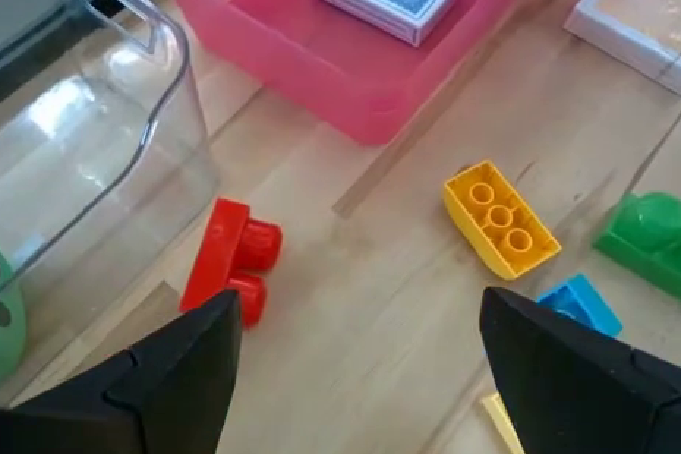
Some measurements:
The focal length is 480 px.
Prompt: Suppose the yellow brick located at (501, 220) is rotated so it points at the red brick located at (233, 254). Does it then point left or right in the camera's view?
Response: left

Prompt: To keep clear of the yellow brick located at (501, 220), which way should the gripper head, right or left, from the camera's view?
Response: left

